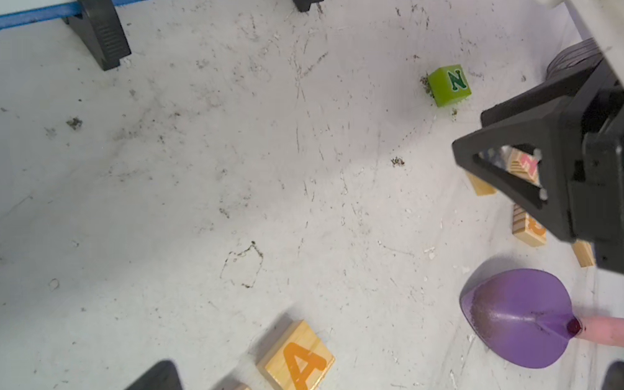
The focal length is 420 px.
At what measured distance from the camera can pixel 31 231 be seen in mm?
222

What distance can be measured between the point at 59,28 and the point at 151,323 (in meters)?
0.152

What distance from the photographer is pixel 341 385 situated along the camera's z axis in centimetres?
26.3

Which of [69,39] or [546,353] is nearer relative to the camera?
[69,39]

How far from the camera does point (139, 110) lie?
9.94 inches

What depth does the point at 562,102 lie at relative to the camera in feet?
0.560

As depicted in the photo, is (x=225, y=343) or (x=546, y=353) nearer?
(x=225, y=343)

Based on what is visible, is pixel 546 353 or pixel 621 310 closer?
pixel 546 353

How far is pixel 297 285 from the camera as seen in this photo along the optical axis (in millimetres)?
266

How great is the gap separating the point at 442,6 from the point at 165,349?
0.363 metres

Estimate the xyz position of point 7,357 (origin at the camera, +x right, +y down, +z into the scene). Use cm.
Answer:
(-12.1, 6.1, 20.9)

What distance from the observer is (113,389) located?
0.220 m

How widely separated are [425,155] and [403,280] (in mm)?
99

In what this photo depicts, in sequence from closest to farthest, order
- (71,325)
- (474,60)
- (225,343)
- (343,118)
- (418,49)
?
(71,325) → (225,343) → (343,118) → (418,49) → (474,60)

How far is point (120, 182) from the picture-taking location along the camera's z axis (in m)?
0.241

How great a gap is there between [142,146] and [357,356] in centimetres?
17.1

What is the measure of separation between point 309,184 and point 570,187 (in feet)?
0.547

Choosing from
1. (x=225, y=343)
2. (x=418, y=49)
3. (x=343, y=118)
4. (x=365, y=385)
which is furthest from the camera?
(x=418, y=49)

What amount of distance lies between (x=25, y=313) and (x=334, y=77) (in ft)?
0.705

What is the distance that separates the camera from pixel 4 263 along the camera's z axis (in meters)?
0.215

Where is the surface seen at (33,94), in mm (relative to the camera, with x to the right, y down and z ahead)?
(-133, -48, 234)

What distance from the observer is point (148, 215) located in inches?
9.55

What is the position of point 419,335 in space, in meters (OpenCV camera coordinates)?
(0.077, 0.091, 0.294)
